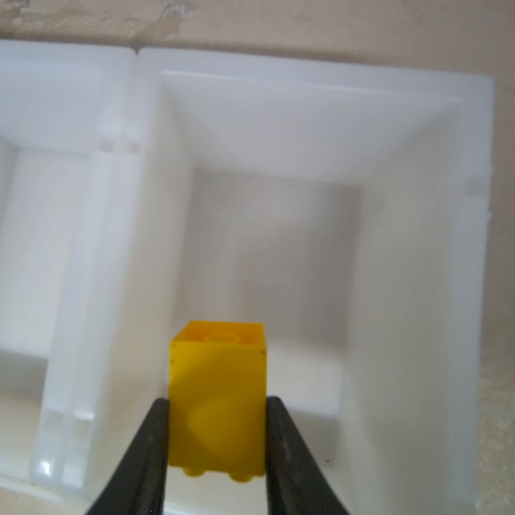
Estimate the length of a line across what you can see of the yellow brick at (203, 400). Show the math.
Actual size ~ 2.9 cm
Opposite edges: (169, 400), (266, 401)
Size in pixels = sqrt((266 - 169)**2 + (401 - 400)**2) = 97 px
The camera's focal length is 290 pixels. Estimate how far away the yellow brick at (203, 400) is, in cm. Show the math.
Depth = focal length * actual size / size in pixels = 290 * 2.9 / 97 = 8.7 cm
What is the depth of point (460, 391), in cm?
8.3
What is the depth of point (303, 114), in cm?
11.2
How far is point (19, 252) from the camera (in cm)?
18.3
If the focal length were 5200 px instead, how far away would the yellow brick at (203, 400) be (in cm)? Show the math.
Depth = focal length * actual size / size in pixels = 5200 * 2.9 / 97 = 155.5 cm
